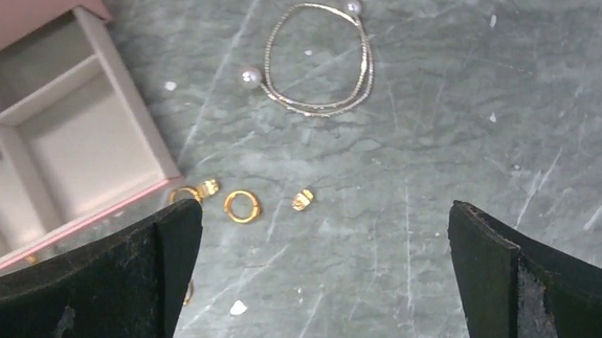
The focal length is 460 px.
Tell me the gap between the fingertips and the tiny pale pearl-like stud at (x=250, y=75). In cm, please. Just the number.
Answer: 18.3
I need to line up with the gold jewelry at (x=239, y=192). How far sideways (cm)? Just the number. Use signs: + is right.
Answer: -6.4
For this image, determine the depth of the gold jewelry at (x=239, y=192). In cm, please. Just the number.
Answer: 30.9
